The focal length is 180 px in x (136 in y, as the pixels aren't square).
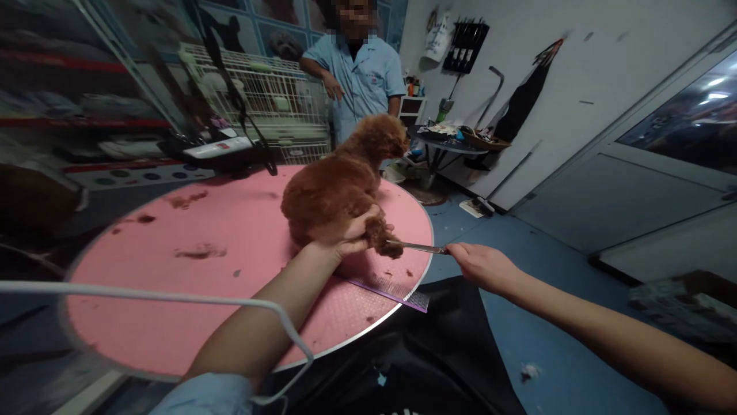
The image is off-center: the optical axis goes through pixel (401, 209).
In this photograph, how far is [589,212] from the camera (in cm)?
155.6

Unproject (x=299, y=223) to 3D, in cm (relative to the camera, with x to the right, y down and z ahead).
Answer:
(-15.5, 2.9, 27.5)

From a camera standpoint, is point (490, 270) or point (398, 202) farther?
point (398, 202)

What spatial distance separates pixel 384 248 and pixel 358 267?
17.8cm

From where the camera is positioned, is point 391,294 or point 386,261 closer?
point 391,294

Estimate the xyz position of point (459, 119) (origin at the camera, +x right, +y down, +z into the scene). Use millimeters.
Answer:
(492, -1007, 1554)

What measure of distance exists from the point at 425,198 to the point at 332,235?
64.56 inches

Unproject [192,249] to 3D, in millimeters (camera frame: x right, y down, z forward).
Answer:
(-450, 115, 392)

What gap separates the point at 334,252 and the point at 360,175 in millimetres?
212

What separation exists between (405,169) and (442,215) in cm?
86.0

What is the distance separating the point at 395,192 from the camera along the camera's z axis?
658 mm

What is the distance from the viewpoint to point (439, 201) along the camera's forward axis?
186.8 cm

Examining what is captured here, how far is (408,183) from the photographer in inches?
80.28

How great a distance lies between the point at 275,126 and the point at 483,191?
6.229ft

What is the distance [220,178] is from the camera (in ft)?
1.950

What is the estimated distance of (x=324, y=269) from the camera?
26.6 cm

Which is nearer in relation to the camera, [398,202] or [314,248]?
[314,248]

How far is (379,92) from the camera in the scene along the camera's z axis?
3.698 feet

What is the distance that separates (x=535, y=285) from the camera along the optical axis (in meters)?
0.249

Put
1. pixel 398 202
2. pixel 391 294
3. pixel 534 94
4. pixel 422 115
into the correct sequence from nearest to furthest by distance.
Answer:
pixel 391 294
pixel 398 202
pixel 534 94
pixel 422 115

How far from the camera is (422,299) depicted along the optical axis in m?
0.367

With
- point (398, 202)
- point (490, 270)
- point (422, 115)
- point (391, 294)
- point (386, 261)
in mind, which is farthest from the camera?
point (422, 115)

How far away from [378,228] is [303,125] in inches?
57.79
